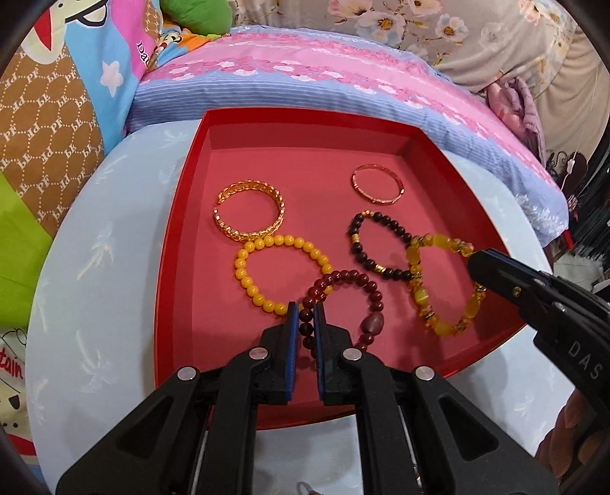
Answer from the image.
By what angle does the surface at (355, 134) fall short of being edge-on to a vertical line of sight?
Approx. 4°
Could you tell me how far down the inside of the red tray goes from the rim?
Approx. 4.6 centimeters
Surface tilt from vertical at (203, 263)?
Approx. 89°
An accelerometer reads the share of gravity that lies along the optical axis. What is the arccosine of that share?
Approx. 33°
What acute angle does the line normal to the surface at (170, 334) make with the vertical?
Approx. 89°
